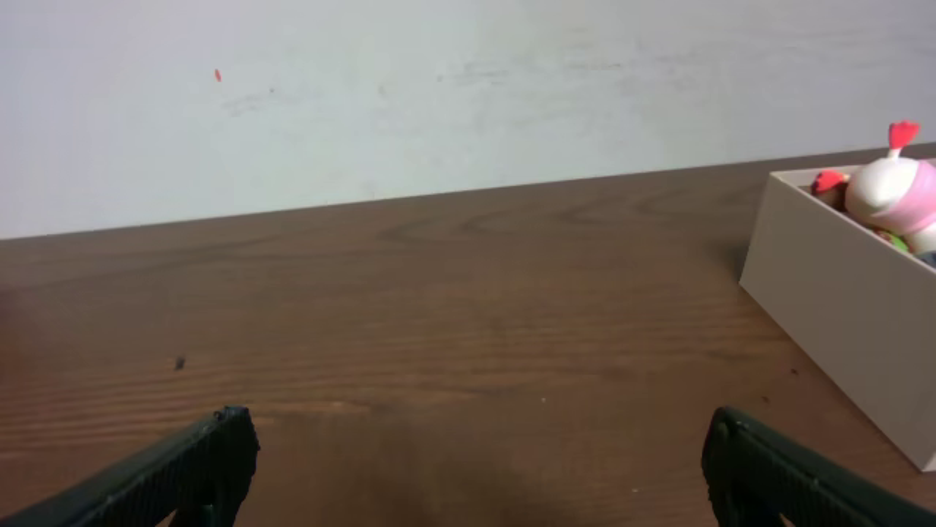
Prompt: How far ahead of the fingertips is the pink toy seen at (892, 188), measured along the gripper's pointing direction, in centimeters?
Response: That'd be 24 cm.

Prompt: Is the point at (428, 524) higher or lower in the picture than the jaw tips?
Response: In the picture, the point at (428, 524) appears lower than the jaw tips.

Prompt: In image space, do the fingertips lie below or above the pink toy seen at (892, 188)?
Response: The fingertips appear below the pink toy seen at (892, 188) in the image.

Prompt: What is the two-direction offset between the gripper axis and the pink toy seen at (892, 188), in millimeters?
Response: Shift 285 mm to the right and 22 mm down.

